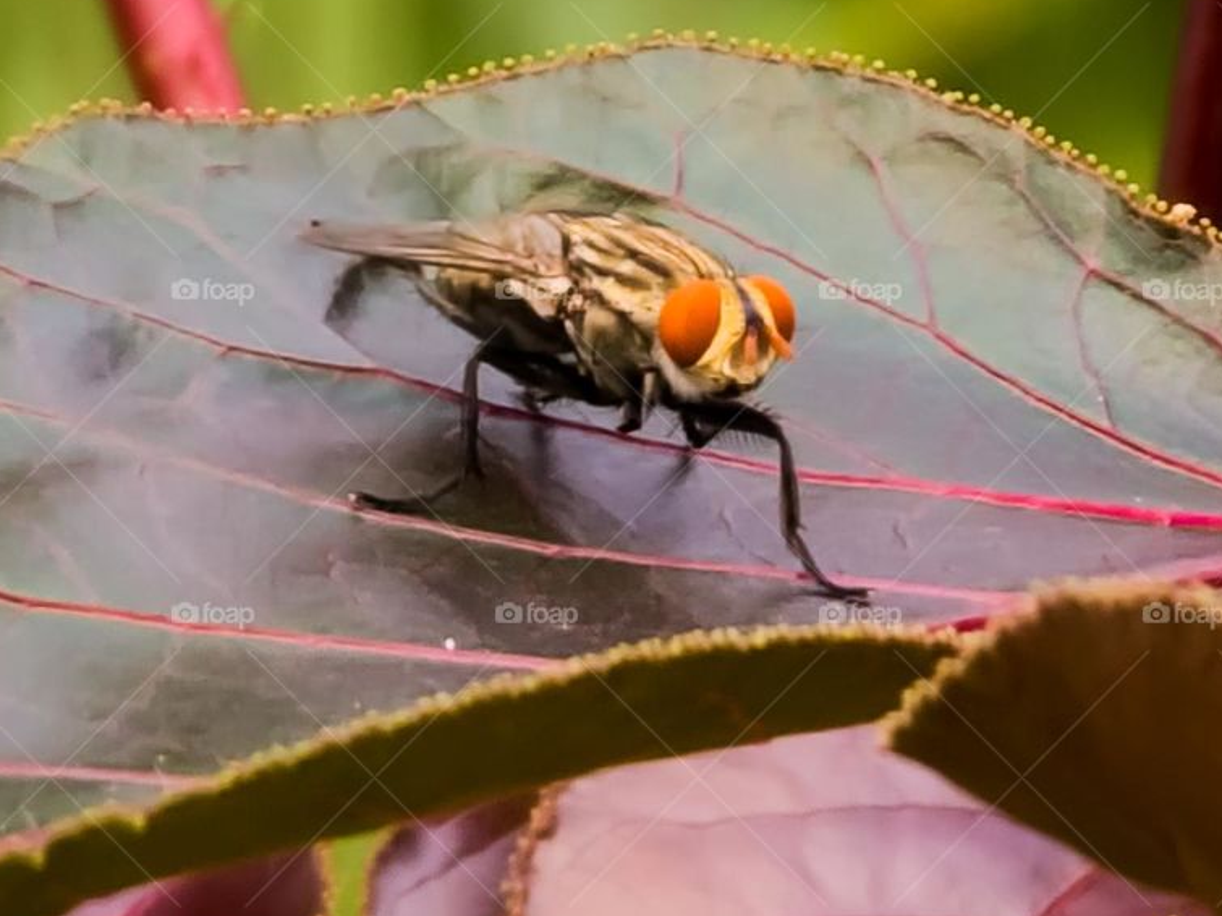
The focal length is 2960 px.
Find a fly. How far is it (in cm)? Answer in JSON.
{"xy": [599, 327], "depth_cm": 7.7}
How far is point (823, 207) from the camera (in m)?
0.073
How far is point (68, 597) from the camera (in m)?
0.063
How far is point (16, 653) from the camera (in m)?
0.062
